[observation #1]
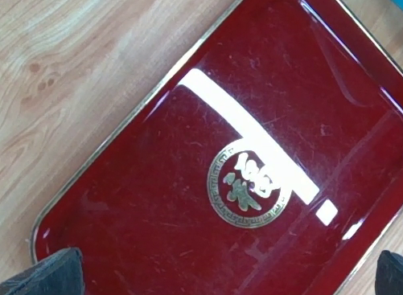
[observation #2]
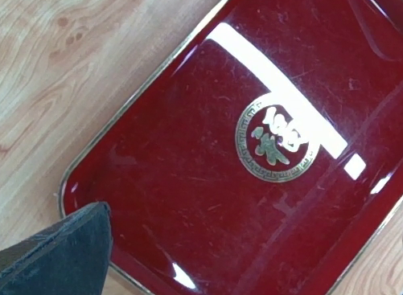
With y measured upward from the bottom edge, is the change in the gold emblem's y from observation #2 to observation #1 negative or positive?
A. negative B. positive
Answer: A.
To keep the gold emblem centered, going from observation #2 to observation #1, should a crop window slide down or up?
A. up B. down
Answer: B.
